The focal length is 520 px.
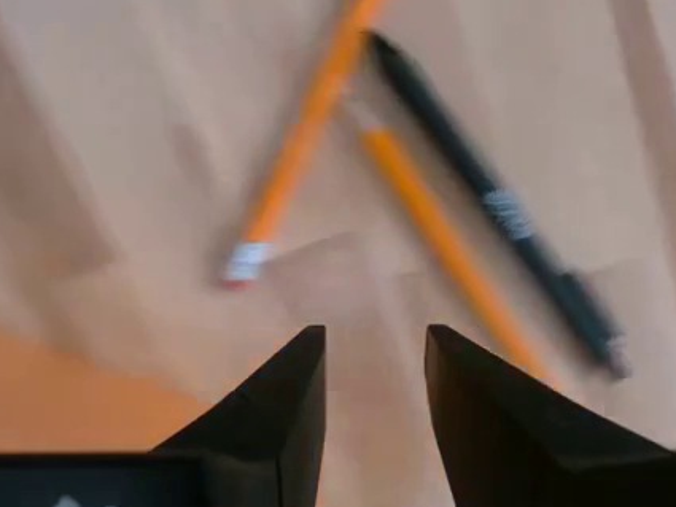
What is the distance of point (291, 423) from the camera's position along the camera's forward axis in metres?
0.06

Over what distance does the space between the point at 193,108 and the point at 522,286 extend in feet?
0.41

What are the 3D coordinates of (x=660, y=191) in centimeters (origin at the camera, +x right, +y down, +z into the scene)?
(10.4, -2.0, 16.7)

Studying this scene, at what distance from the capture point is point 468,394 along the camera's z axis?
0.08m

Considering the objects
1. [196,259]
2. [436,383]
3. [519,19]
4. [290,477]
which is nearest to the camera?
[290,477]

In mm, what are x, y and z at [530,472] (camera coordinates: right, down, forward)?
(23, 27, 62)

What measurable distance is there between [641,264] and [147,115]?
17.0 centimetres

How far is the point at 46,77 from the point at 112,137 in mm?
27

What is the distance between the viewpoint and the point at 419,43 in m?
0.16

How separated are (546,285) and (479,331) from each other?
0.090 ft

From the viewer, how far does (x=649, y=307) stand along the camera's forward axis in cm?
17.7

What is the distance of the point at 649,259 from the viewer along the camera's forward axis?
0.568ft

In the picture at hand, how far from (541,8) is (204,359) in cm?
15.9

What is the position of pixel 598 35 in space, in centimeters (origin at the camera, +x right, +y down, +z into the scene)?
(7.8, -6.5, 15.5)

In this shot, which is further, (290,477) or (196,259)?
(196,259)

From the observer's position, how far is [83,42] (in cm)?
15.8

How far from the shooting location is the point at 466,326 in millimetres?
180

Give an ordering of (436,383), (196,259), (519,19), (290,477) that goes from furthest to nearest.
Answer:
(196,259), (519,19), (436,383), (290,477)

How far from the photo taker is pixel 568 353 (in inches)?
7.19

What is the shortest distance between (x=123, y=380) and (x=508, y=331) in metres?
0.14

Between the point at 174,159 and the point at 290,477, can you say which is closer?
the point at 290,477

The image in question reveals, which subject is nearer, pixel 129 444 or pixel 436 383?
pixel 436 383

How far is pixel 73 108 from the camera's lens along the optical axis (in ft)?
0.54
